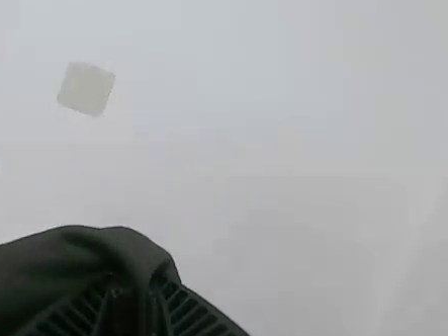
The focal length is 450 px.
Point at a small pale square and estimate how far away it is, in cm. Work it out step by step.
Pixel: (86, 88)
Edges: (63, 80), (109, 96)
Apparent size = sqrt((109 - 63)^2 + (96 - 80)^2) = 49 px
Real size ≈ 5.7 cm
Distance = focal length * real size / apparent size = 450 * 5.7 / 49 = 52.3 cm
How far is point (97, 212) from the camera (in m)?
0.604
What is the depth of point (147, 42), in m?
0.541
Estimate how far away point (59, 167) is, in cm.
57.5
